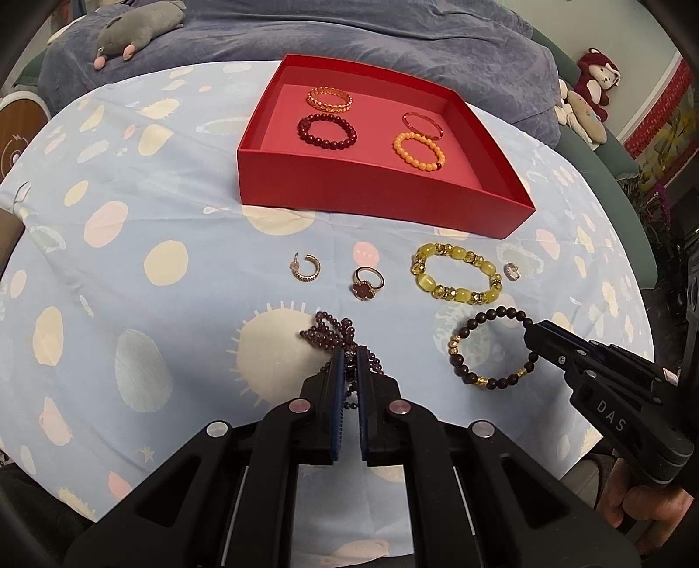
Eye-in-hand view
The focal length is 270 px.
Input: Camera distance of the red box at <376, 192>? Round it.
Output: Approx. 18 centimeters
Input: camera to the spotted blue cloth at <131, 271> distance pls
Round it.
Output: Approx. 14 centimeters
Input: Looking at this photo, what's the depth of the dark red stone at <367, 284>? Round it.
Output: Approx. 16 centimeters
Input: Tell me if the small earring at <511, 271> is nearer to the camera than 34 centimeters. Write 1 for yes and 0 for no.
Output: 1
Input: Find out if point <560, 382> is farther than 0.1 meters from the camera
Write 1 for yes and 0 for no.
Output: 1
